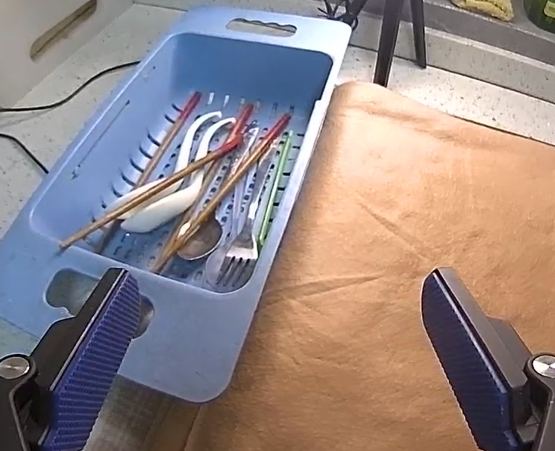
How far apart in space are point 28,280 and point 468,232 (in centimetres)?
31.5

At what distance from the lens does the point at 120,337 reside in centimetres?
10.5

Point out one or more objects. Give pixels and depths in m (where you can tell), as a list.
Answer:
- blue slotted tray (274, 42): 0.395 m
- steel spoon (201, 241): 0.351 m
- steel fork (242, 252): 0.342 m
- tripod (393, 13): 0.432 m
- tan cloth (439, 252): 0.328 m
- green stick (274, 189)

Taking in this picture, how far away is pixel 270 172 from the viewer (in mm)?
393

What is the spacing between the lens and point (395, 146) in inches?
15.11

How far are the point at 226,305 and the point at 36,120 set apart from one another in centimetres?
33.1

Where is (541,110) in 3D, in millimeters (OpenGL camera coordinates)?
(334, 133, -497)

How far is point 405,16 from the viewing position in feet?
1.61

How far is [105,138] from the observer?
345 mm

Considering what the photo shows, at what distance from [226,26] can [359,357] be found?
0.33m

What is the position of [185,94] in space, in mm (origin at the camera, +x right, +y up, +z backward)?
(-94, 131, -446)

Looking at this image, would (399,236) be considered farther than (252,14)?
No

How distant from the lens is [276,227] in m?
0.28

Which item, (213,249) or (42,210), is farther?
(213,249)

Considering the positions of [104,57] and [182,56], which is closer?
[182,56]

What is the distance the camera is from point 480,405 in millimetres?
80

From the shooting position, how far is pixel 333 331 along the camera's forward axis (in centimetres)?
28.7

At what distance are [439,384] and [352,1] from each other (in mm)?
437
